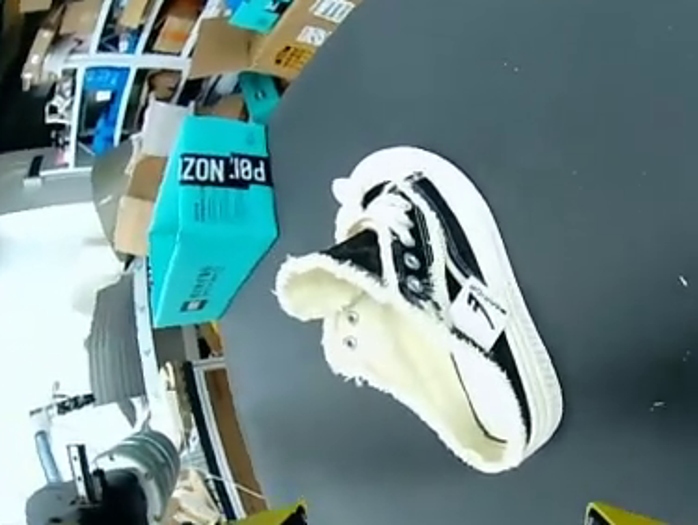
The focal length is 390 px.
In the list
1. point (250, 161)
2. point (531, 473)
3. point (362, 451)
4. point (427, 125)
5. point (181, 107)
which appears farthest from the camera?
point (181, 107)

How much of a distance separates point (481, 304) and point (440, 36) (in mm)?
274

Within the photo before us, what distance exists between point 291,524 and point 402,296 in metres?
0.135

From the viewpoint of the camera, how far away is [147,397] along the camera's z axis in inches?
106.16

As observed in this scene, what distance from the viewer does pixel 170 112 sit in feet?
5.646

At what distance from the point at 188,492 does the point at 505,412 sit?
60.80 inches

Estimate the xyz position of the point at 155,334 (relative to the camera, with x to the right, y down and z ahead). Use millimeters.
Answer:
(-1058, 311, 1907)

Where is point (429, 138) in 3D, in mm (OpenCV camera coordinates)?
(64, -111, 330)

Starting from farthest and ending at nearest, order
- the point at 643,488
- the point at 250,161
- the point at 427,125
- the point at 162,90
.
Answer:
the point at 162,90 > the point at 250,161 > the point at 427,125 > the point at 643,488

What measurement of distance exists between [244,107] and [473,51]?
1.764 metres

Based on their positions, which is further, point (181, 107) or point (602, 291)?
point (181, 107)

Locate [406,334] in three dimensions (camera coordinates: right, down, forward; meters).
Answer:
(0.042, 0.053, 0.281)

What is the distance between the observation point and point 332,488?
45.2 centimetres

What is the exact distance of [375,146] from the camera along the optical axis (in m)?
0.392

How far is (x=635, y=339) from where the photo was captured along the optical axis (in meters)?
0.180

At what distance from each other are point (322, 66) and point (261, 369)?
0.471m

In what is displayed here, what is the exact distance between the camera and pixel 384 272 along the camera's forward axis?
21.4 cm

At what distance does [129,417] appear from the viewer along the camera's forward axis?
264.0cm

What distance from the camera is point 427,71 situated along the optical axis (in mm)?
339

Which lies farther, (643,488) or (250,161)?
(250,161)

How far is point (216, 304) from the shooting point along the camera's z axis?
28.20 inches

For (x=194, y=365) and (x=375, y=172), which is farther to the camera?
(x=194, y=365)

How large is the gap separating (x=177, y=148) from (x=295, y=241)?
29.7 centimetres
